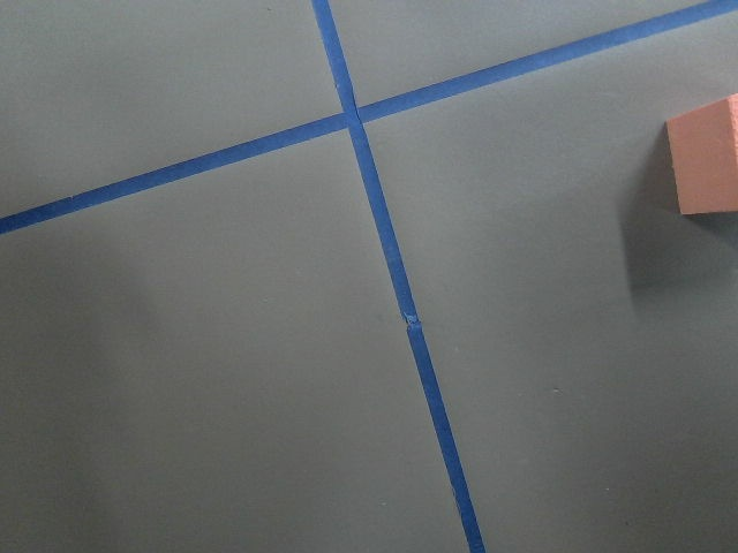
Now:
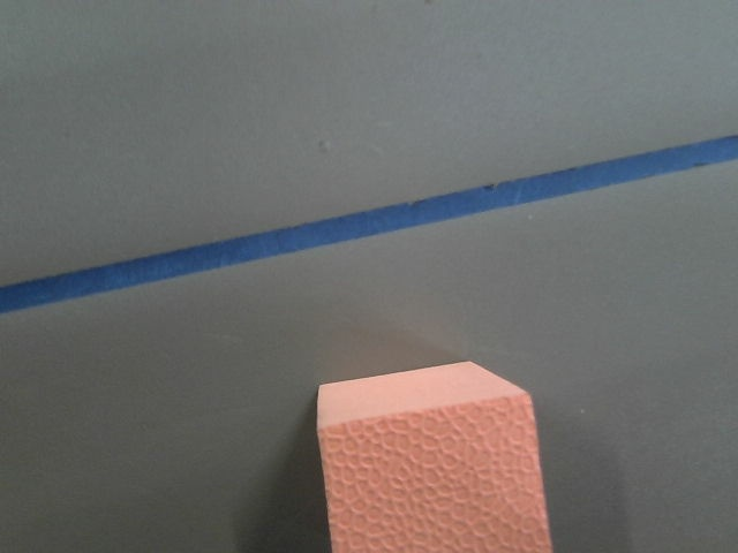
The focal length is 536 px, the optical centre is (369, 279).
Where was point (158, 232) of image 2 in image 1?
[564, 30]
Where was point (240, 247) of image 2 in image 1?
[614, 35]
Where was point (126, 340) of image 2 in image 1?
[548, 99]
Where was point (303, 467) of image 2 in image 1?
[658, 170]
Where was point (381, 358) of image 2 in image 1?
[704, 100]
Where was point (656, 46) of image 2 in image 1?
out of view
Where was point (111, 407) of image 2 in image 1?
[541, 140]
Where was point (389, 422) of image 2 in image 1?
out of view
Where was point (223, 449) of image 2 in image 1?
[608, 162]
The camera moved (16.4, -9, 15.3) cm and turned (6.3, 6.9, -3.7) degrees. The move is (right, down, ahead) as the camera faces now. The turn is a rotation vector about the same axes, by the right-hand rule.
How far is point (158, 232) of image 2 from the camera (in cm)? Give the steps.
In image 1: (564, 30)
Lens distortion: small
Corrected for the turn = (564, 30) rotated by (-6.3, -6.9, 3.7) degrees = (500, 116)
Shift in x = 500 - 158 = 342 px
Pixels from centre = 500 - 369 = 131 px
Depth = (focal length × move right - pixels from centre × move ahead) / shift = (536 × 16.4 - 131 × 15.3) / 342 = (8790.4 - 2004.3) / 342 = 6786.1 / 342 = 19.8 cm
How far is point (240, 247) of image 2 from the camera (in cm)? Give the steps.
In image 1: (614, 35)
Lens distortion: small
Corrected for the turn = (614, 35) rotated by (-6.3, -6.9, 3.7) degrees = (544, 125)
Shift in x = 544 - 240 = 304 px
Pixels from centre = 544 - 369 = 175 px
Depth = (focal length × move right - pixels from centre × move ahead) / shift = (536 × 16.4 - 175 × 15.3) / 304 = (8790.4 - 2677.5) / 304 = 6112.9 / 304 = 20.1 cm
